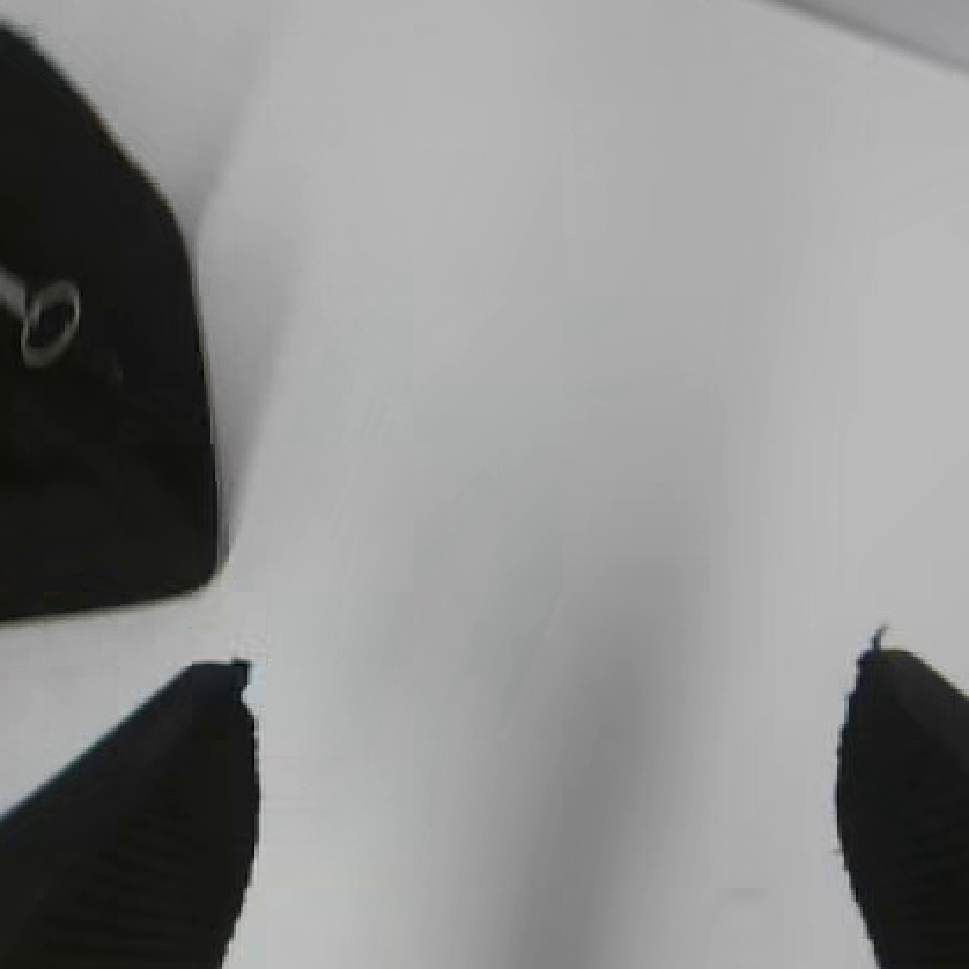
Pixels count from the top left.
1. left or right of the jaws: the bag at pixel (56, 463)
(A) left
(B) right
A
2. What's the remaining forward stroke to the bag at pixel (56, 463)?
(A) 4.5 cm
(B) 8.0 cm
(C) 14.3 cm
(D) 25.5 cm
D
